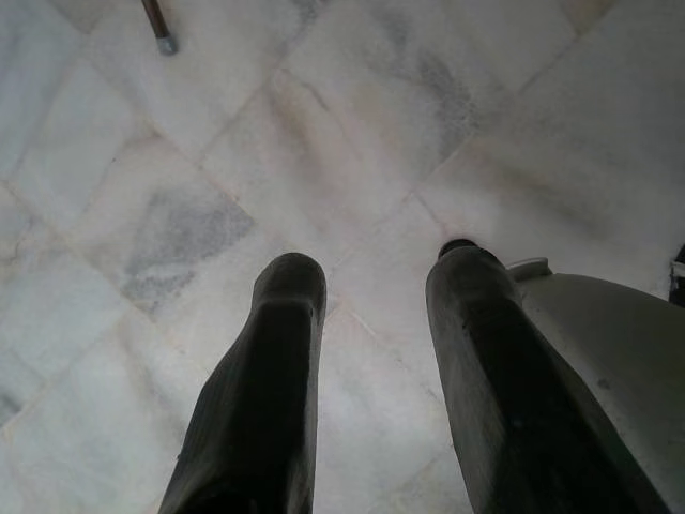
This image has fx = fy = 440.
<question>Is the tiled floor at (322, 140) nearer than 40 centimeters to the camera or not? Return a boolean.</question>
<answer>false</answer>
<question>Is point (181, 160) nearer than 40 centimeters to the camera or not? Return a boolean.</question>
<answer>false</answer>
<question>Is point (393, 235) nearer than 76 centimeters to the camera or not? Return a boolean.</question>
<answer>true</answer>
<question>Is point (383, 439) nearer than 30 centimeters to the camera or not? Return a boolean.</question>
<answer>false</answer>
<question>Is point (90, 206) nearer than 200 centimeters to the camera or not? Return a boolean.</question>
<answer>true</answer>
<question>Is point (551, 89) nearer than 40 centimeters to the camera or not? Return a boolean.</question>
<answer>false</answer>
